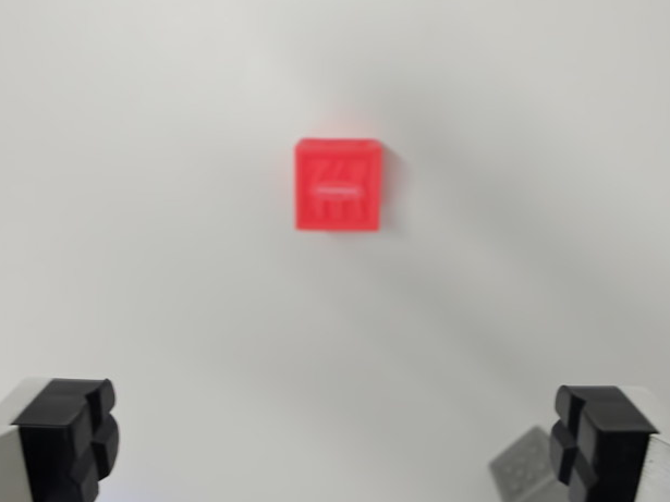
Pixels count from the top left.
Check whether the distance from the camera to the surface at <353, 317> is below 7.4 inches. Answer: no
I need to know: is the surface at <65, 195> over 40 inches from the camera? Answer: no
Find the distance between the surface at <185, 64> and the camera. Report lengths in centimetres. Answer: That's 38.1 centimetres.
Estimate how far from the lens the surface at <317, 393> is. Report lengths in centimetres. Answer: Roughly 45.0 centimetres from the viewpoint.
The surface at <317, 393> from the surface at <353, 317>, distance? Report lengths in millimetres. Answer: About 73 millimetres apart.
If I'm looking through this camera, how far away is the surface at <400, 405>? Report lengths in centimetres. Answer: About 45.2 centimetres from the camera.
